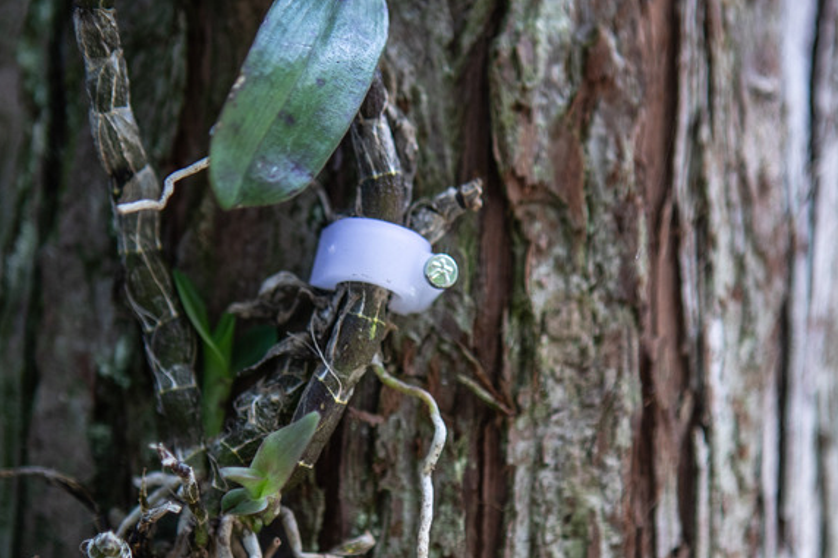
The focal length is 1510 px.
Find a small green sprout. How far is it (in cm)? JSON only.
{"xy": [220, 350], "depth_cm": 32.0}
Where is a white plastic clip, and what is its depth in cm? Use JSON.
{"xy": [381, 261], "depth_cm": 29.4}
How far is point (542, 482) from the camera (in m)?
0.331
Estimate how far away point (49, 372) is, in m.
0.347
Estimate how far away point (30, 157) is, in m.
0.351
